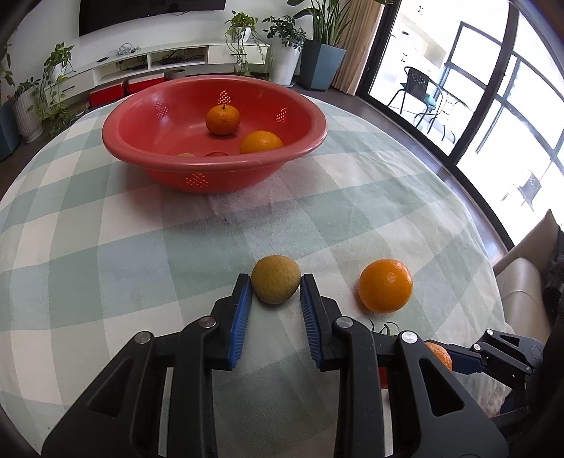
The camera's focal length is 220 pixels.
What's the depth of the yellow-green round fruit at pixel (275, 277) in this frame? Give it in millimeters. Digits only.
111
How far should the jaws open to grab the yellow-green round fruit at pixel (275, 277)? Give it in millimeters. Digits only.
26
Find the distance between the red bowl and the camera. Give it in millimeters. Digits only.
197
